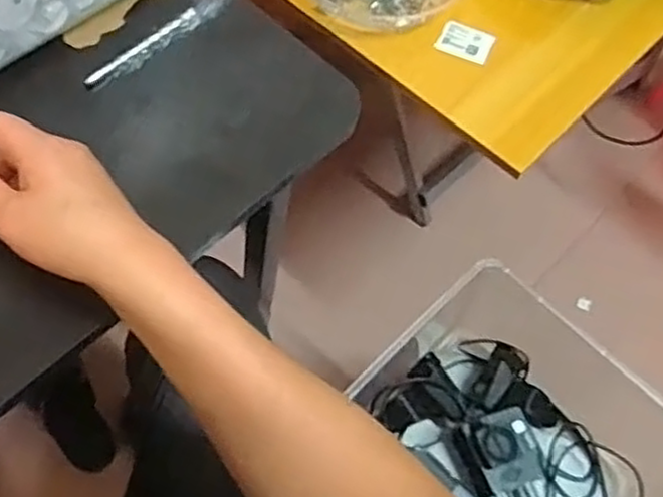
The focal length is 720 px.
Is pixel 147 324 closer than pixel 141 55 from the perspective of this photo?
Yes

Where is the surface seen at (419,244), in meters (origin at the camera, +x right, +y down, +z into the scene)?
(0.150, -0.013, 1.350)

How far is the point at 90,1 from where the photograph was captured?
503 millimetres

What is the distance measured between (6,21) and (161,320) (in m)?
0.235

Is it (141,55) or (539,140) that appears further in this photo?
(539,140)

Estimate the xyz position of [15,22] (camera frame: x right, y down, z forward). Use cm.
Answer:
(-21.8, -15.6, 45.6)

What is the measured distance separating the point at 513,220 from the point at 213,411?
981mm

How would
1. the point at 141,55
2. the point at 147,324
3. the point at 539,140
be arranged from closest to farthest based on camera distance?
the point at 147,324 < the point at 141,55 < the point at 539,140

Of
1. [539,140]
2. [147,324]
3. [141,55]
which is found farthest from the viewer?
[539,140]

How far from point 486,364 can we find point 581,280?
546 mm

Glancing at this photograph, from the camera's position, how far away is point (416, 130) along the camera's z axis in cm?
126.9

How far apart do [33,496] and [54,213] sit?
0.834 m

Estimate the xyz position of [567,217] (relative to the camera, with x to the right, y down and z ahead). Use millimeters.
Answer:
(402, -61, 1341)

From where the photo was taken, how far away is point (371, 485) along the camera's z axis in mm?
412

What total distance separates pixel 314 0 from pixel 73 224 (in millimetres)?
590

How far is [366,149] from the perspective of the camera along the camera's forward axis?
132.5 centimetres

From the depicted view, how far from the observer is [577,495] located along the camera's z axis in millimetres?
868

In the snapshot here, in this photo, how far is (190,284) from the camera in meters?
0.407

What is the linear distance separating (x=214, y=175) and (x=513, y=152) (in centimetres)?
42.7

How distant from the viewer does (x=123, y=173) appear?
0.479 meters

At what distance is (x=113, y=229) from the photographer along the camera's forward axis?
386mm

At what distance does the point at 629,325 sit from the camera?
1.333 meters
